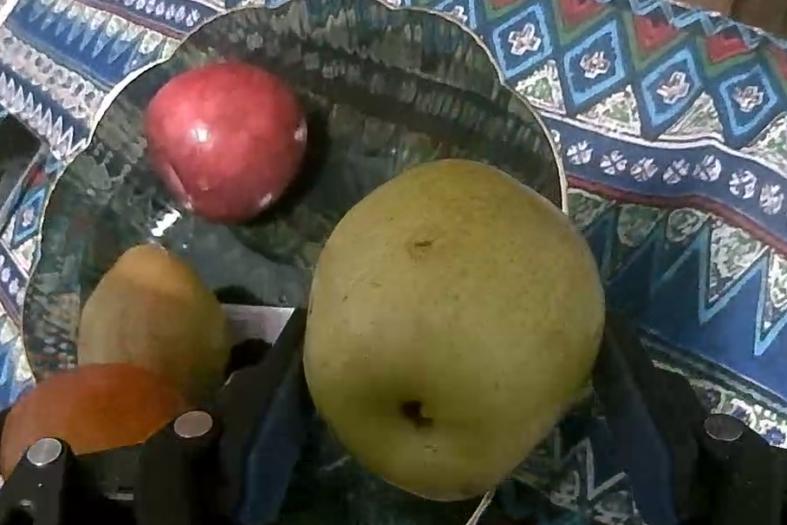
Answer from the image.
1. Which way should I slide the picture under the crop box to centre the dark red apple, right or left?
Right
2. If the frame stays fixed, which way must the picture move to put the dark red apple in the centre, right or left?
Right
